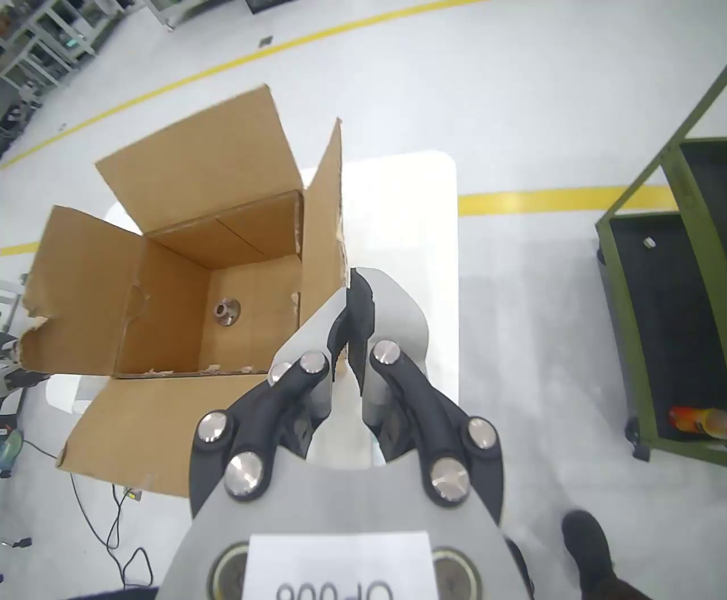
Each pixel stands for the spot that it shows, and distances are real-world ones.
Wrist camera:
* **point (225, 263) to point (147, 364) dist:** 22.3 cm.
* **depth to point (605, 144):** 98.5 cm.
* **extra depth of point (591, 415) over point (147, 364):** 33.7 cm.
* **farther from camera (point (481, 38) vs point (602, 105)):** Point (481, 38).
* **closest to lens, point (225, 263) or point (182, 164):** Point (182, 164).
